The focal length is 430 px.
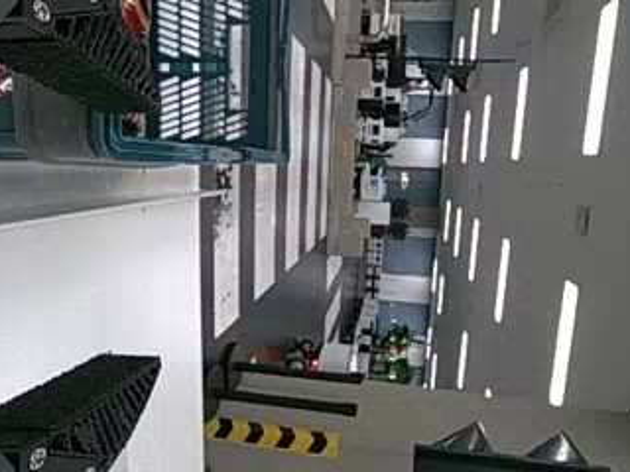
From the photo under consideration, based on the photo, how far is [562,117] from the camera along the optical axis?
173.50 inches

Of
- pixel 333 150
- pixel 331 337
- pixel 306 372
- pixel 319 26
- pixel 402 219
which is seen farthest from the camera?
pixel 402 219

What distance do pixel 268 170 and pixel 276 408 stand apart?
1.805 metres

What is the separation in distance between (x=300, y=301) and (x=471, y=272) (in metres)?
4.673

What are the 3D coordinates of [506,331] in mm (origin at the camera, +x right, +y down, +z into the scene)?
(2649, 1321, 5848)

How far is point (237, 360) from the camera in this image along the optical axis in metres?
2.963

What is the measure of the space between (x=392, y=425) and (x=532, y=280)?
10.612 ft

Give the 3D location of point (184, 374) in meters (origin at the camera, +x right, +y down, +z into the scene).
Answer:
(-0.188, 0.200, 0.614)

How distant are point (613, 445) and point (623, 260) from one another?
1316 mm

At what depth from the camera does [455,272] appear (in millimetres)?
10187

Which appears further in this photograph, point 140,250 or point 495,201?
point 495,201

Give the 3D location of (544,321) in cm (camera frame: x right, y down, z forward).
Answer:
(243.6, 91.2, 448.8)

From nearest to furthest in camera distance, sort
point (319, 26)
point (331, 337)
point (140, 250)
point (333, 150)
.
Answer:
point (140, 250) → point (319, 26) → point (333, 150) → point (331, 337)

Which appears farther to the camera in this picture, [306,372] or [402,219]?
[402,219]

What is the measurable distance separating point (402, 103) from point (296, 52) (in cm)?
599.3

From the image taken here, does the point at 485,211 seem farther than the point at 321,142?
Yes

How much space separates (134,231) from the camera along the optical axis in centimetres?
47.7

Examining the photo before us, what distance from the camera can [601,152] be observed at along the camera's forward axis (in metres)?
3.522

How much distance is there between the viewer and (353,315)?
39.596 feet

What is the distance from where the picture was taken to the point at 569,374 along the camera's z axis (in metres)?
3.784

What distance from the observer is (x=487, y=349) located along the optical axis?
680.6 cm

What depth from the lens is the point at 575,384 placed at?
11.994ft

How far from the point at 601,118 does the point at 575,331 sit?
1852 millimetres
